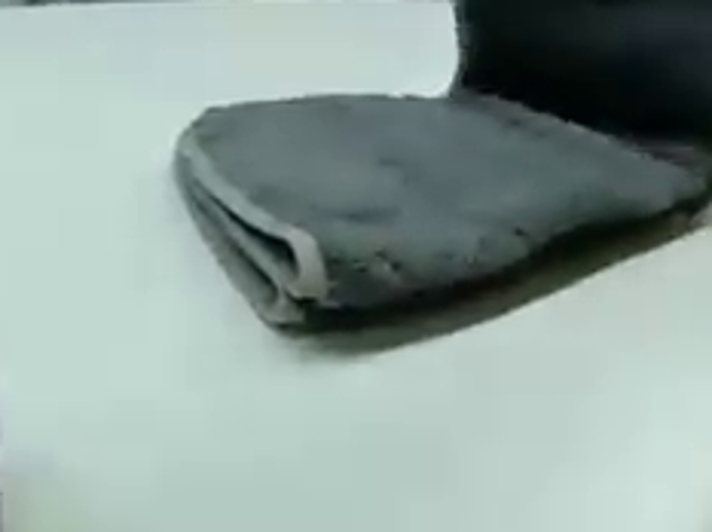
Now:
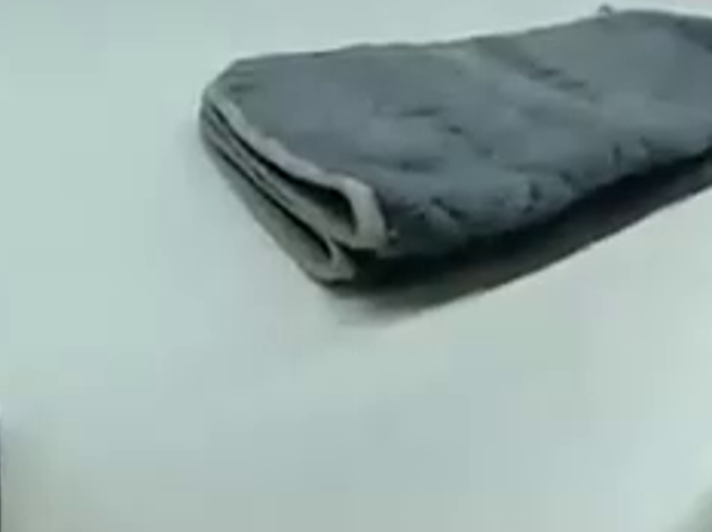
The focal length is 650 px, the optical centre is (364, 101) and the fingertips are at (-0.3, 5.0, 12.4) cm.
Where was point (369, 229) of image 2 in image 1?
[310, 279]
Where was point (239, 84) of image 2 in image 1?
[209, 132]
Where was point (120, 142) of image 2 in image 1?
[104, 184]
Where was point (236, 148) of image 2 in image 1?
[203, 194]
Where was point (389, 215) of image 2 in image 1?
[331, 267]
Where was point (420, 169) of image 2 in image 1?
[371, 221]
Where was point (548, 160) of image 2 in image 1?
[502, 213]
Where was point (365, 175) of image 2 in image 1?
[314, 226]
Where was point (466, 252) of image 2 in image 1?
[410, 303]
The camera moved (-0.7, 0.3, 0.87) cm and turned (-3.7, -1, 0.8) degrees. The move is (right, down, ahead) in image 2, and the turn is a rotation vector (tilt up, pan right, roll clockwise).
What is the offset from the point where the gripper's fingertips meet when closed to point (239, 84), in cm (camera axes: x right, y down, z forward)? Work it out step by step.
In image 1: (209, 132)
Lens distortion: too large to triangulate
Depth ≈ 26.9 cm
Right of the camera = (x - centre x) * depth / focal length = (239 - 364) * 26.9 / 650 = -5.2 cm
Down from the camera = (y - centre y) * depth / focal length = (84 - 101) * 26.9 / 650 = -0.7 cm
Offset = (right, down, depth) - fingertips = (-5.2, -0.7, 26.9) - (-0.3, 5.0, 12.4) = (-4.9, -5.7, 14.5) cm
Would closing now pinch that exact spot? no
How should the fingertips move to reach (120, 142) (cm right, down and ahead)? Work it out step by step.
In image 1: (104, 184)
Lens distortion: too large to triangulate
Depth ≈ 26.9 cm
Right of the camera ≈ -10.6 cm
Down from the camera ≈ 1.8 cm
Offset = (right, down, depth) - fingertips = (-10.6, 1.8, 26.9) - (-0.3, 5.0, 12.4) = (-10.3, -3.2, 14.5) cm
Would closing now pinch that exact spot? no
